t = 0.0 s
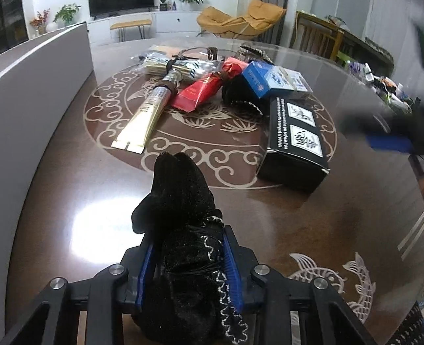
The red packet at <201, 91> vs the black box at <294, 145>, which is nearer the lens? The black box.
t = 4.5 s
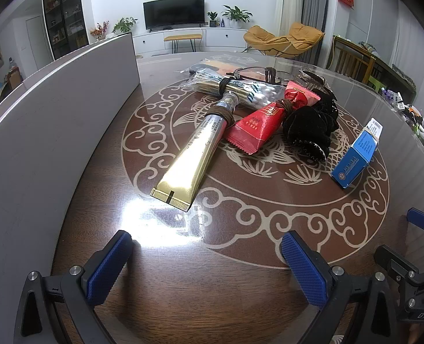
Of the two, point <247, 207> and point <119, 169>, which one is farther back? Point <119, 169>.
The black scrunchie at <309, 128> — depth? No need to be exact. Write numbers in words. One hundred fifty-one millimetres.
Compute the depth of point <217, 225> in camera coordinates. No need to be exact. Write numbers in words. One hundred nineteen millimetres.
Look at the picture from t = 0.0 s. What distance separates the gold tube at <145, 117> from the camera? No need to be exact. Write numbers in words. One hundred ninety-four millimetres.
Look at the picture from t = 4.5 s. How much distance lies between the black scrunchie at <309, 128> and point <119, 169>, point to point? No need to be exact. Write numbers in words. One hundred eighty-five millimetres.
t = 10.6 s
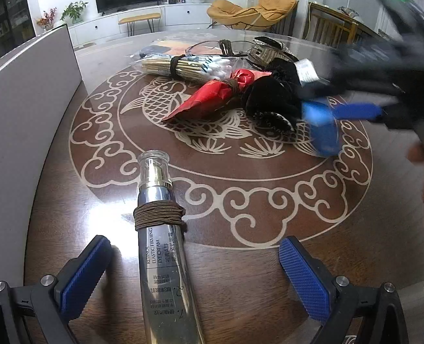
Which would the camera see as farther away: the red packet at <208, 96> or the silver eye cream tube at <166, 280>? The red packet.
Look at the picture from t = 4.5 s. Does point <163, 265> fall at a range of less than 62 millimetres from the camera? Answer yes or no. No.
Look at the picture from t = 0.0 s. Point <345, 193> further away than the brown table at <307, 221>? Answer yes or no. Yes.
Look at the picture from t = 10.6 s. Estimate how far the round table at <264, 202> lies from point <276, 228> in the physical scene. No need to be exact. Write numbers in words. Twenty-one millimetres.
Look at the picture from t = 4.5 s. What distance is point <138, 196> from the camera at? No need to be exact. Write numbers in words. One hundred thirty-two millimetres.
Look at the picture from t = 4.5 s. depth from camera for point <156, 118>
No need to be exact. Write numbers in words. One hundred ninety-nine millimetres.
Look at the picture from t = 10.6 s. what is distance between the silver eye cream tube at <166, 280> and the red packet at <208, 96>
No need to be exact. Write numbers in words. One hundred forty-six millimetres.
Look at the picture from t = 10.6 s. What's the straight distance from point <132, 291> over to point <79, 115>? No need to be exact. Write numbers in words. One hundred ninety-three millimetres.
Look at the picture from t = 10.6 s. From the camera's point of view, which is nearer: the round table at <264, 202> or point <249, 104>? The round table at <264, 202>.
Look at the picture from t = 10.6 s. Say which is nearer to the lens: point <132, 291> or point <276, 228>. Point <132, 291>.
